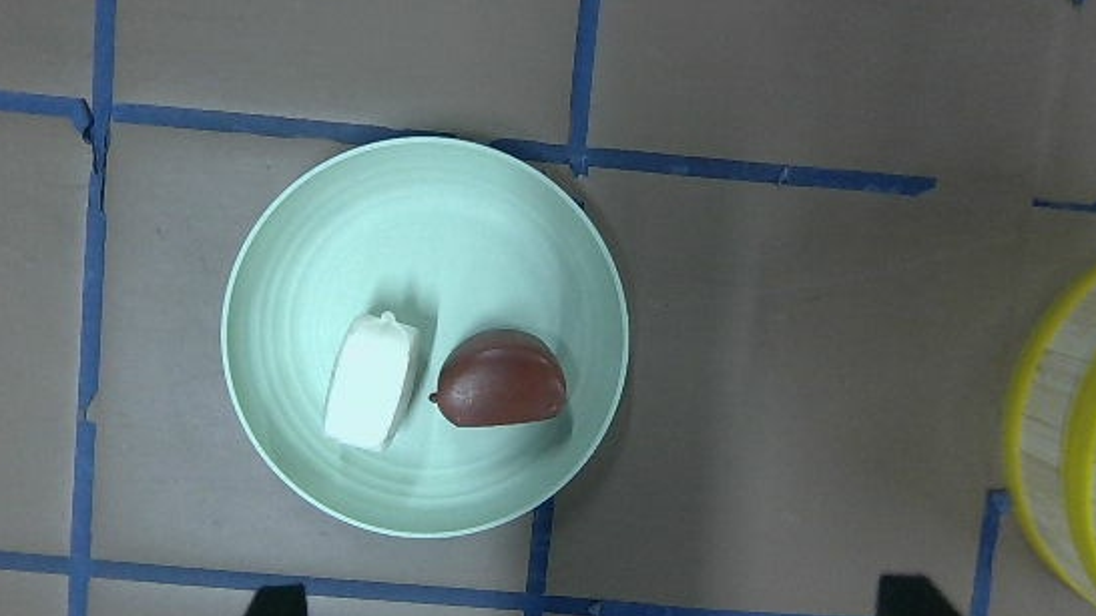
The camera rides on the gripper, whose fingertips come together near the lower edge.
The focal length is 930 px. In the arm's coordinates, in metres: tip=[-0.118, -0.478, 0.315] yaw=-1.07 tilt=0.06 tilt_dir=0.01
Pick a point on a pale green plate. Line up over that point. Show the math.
Pale green plate: pixel (442, 231)
Spot straight below the gripper: (526, 358)
Error right in the picture ≈ -0.041 m
Error up in the picture ≈ 0.062 m
Picture right, in the arm's axes = (cos(yaw), sin(yaw)) = (cos(-1.07), sin(-1.07)) = (0.480, -0.877)
Picture up, in the arm's axes = (-sin(yaw), cos(yaw)) = (0.877, 0.480)
Move = error right * picture right + error up * picture up = -0.041 * (0.480, -0.877) + 0.062 * (0.877, 0.480) = (0.035, 0.066) m
Goal = tip + move = (-0.118, -0.478) + (0.035, 0.066) = (-0.083, -0.412) m
Length of the move = sqrt(0.035^2 + 0.066^2) = 0.075 m
Lined up already (within 0.02 m)? 0.075 >= 0.02, so no
